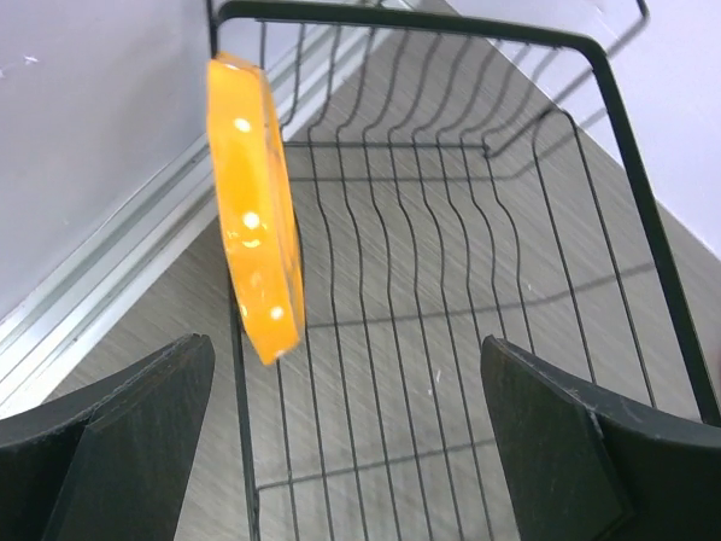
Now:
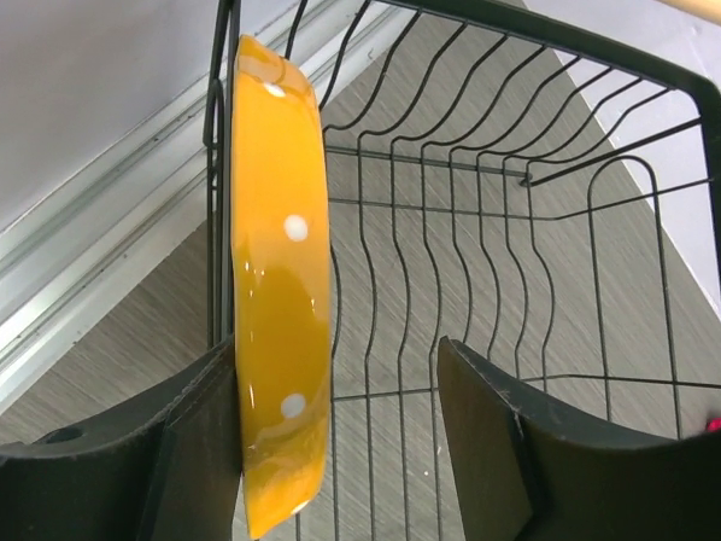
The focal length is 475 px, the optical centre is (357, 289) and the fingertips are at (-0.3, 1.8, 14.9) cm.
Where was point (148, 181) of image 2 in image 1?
[185, 190]
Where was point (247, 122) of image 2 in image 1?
[215, 94]
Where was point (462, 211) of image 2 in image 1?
[429, 178]
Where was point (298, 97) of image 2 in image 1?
[249, 71]
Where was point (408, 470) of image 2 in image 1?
[409, 387]
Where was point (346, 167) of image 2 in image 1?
[332, 157]
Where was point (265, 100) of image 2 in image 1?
[226, 79]
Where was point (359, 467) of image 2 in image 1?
[368, 384]
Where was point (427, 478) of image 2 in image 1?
[430, 396]
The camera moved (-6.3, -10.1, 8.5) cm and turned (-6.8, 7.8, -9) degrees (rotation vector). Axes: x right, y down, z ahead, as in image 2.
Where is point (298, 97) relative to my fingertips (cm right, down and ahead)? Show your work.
Same point in image 1: (249, 71)
Lens distortion: small
Corrected for the turn = (249, 71) rotated by (6.8, -7.8, 9) degrees = (213, -33)
Disparity in y = -33 - 97 = -130 px
Pixels from centre = -33 - 289 = -322 px
Depth = (focal length * move down - pixels from centre * move ahead) / disparity = (475 * (-10.1) - (-322) * 8.5) / (-130) = (-4797.5 - (-2737)) / (-130) = -2060.5 / (-130) = 15.8 cm
Right of the camera = (x - centre x) * depth / focal length = (298 - 357) * 15.8 / 475 = -2.0 cm
Down from the camera = (y - centre y) * depth / focal length = (97 - 289) * 15.8 / 475 = -6.4 cm
From the fingertips = (right, down, depth) - fingertips = (-2.0, -6.4, 15.8) - (-0.3, 1.8, 14.9) = (-1.7, -8.2, 0.9) cm
If I closed now, would that point be between the fingertips? no
